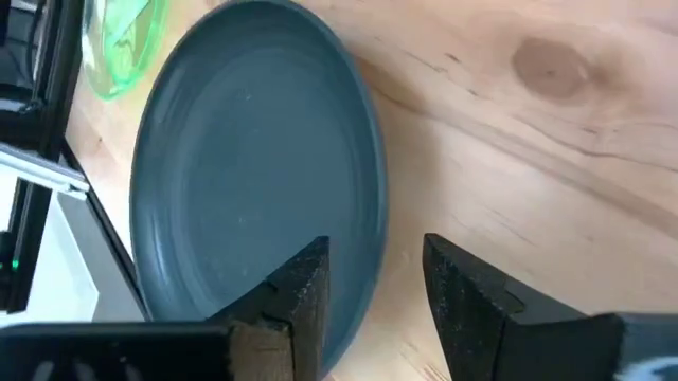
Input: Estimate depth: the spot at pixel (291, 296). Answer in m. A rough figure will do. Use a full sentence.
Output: From where the picture was taken, the spot at pixel (291, 296) is about 0.07 m away.
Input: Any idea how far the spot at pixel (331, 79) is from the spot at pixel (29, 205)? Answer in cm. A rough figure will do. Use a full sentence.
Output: The Euclidean distance from the spot at pixel (331, 79) to the spot at pixel (29, 205) measures 50 cm.
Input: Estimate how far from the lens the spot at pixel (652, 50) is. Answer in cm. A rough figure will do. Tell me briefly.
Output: The spot at pixel (652, 50) sits 10 cm from the camera.
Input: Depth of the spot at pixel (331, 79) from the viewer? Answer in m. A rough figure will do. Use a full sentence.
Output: The spot at pixel (331, 79) has a depth from the camera of 0.15 m.
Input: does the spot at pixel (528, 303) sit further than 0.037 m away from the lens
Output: Yes.
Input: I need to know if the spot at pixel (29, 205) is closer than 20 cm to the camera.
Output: No.
